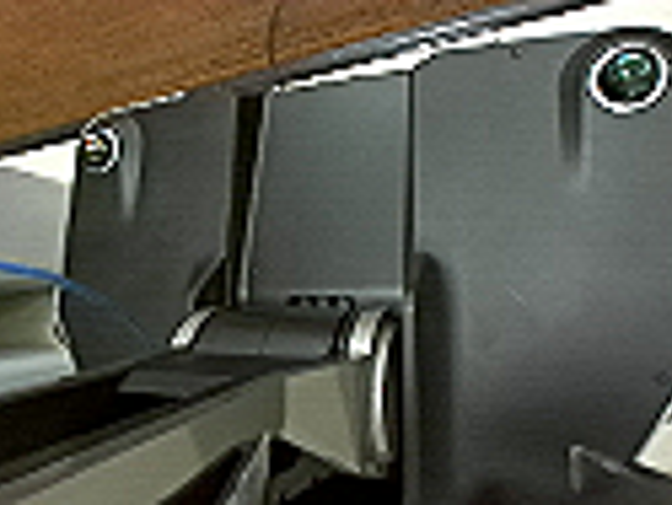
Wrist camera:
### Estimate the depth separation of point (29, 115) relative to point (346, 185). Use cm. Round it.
55cm

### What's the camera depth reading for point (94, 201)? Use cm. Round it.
57cm

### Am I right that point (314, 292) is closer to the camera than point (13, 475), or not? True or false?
false

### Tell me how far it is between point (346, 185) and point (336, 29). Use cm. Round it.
37cm

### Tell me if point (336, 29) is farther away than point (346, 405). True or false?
true

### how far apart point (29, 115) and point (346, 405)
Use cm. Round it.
104cm

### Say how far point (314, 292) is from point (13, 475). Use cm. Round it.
34cm

